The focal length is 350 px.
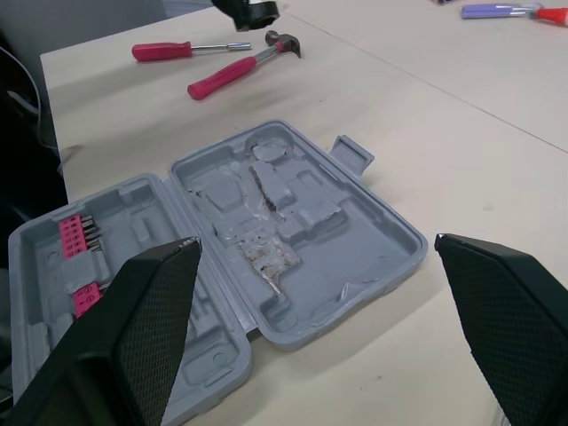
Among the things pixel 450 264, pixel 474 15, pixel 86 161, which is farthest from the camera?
pixel 474 15

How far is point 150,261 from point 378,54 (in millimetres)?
467

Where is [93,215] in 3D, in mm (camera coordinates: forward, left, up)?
(287, 162, -1)

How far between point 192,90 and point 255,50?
0.14 meters

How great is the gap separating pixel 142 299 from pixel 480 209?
0.26m

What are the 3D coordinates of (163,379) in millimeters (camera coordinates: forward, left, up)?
(73, 27, -35)

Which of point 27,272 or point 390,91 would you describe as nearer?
point 27,272

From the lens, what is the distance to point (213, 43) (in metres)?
0.54

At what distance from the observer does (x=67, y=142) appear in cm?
38.7

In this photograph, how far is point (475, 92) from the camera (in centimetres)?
37.7

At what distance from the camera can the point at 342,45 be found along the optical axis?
0.49m

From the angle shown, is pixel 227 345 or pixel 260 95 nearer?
pixel 227 345

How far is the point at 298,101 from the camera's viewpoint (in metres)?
0.40

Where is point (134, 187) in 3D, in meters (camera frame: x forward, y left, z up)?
(0.291, 0.130, 0.022)

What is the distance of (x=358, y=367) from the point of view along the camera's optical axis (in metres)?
0.19

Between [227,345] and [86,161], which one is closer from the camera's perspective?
[227,345]

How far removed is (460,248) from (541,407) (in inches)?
1.39

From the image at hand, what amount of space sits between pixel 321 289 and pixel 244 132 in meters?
0.18

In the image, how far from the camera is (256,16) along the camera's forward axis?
31.0cm

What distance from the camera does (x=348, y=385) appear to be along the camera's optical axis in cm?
18.8

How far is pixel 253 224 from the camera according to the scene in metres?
0.27

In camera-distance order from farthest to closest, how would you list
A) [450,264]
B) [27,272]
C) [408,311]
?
[27,272]
[408,311]
[450,264]

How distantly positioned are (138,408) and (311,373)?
0.15 metres
